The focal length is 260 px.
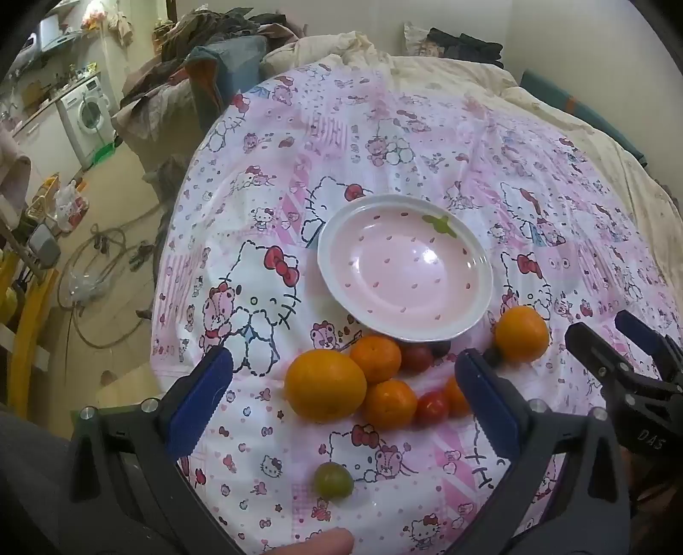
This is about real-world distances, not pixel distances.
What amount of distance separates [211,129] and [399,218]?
0.34 metres

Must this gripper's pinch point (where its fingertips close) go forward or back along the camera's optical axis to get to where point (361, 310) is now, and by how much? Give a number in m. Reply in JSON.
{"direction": "forward", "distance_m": 0.109}

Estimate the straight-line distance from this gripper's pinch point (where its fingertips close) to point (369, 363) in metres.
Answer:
0.09

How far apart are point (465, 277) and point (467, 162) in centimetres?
24.5

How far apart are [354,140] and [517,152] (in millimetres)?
387

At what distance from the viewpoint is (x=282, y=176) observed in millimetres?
338

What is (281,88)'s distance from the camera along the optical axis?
16.43 inches

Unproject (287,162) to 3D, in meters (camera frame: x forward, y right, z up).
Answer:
(0.360, -0.082, 0.166)

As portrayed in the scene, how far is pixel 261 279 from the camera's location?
9.66 inches

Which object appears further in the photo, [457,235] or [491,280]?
[457,235]

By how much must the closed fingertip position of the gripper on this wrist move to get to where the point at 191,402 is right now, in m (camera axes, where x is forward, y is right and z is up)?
(-0.065, -0.047, -0.005)

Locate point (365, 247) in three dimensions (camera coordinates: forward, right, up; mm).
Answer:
(306, 26, 31)

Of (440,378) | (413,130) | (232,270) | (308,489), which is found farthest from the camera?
(413,130)

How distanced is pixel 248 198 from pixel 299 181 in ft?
0.24

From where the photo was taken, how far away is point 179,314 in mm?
240

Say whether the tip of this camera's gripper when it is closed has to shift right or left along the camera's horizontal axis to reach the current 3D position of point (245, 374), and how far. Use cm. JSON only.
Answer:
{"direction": "left", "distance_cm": 8.2}

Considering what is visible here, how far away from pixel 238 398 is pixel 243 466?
58 mm

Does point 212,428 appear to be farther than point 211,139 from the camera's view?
No

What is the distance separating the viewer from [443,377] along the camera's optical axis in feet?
0.73

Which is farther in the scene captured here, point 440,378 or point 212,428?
point 440,378

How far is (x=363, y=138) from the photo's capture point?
43.6 centimetres

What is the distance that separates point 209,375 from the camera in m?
0.08

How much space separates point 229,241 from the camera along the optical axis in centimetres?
27.5

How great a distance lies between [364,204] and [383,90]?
0.40 metres

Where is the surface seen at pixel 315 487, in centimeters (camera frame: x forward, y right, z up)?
(15.3, -2.2, -16.5)

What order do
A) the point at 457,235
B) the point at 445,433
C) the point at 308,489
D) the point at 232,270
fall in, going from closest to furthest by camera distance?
the point at 308,489 < the point at 445,433 < the point at 232,270 < the point at 457,235

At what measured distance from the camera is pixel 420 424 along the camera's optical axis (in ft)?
0.63
